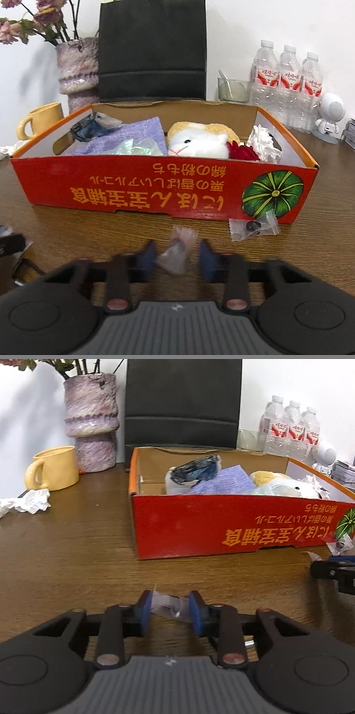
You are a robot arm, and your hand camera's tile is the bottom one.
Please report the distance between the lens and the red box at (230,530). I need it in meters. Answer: I'd estimate 0.20 m.
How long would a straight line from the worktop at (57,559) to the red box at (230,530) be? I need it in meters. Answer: It comes to 0.18 m.
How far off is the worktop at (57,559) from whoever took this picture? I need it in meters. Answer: Estimated at 0.21 m.
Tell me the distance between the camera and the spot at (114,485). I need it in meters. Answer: 0.40 m.
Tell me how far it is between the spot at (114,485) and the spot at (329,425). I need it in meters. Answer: That's roughly 0.70 m.
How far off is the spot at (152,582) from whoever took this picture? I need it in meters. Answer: The depth is 0.19 m.
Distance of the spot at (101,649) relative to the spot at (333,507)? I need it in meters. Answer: ~0.27 m
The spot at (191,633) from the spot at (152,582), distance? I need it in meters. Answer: roughly 0.06 m
